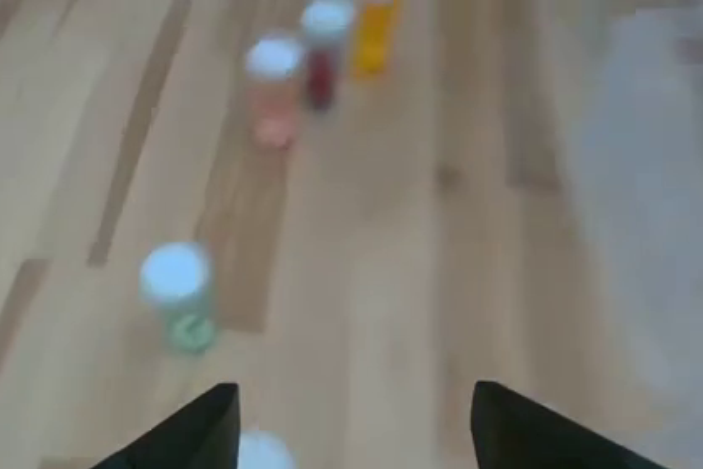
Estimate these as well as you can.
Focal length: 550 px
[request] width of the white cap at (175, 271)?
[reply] approx. 2.8 centimeters
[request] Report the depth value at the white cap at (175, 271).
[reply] approx. 22.0 centimeters
